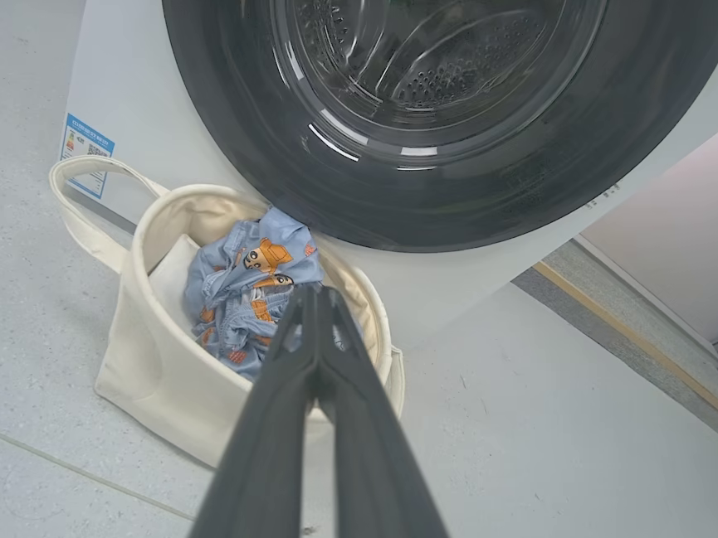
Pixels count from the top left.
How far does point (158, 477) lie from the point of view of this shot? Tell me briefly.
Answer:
About 46.1 cm from the camera.
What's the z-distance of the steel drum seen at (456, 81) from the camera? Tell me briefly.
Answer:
It's about 44.4 cm away.
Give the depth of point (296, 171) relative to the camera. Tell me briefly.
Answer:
The camera is 46.3 cm from point (296, 171).
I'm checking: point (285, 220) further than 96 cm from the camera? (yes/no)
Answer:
no
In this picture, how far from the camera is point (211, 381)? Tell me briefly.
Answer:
Roughly 36.5 cm.
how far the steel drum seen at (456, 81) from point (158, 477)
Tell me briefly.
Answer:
56.0 cm
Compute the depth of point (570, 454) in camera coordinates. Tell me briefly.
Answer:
That's 98.6 cm.
